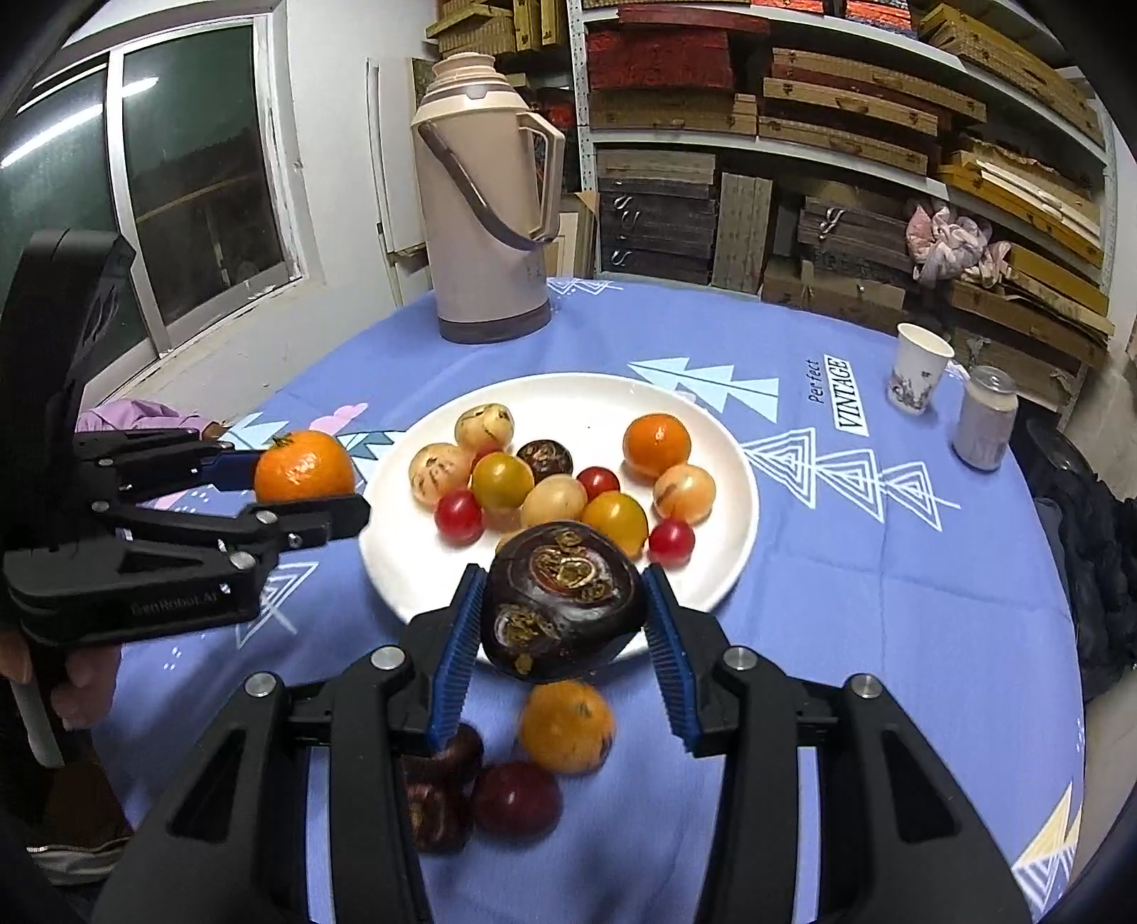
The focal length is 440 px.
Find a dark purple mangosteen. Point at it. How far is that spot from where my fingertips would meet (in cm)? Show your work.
Where the fingertips would meet: at (565, 588), depth ≈ 12.9 cm
Dark purple mangosteen: at (562, 600), depth ≈ 10.2 cm
Forward = object depth - fingertip depth = 10.2 - 12.9 = -2.7 cm
Right of the fingertips ≈ -0.1 cm
Down from the fingertips ≈ -0.5 cm
Distance = sqrt(forward^2 + right^2 + down^2) = sqrt((-2.7)^2 + (-0.1)^2 + (-0.5)^2) = 2.7 cm
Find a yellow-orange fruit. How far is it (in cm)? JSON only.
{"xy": [566, 725], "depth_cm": 15.9}
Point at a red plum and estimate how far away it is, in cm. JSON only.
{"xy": [516, 796], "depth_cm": 13.5}
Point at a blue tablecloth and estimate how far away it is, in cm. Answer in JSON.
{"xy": [853, 568], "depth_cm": 23.8}
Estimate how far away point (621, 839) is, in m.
0.141
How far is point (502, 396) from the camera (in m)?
0.369
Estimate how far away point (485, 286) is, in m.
0.493
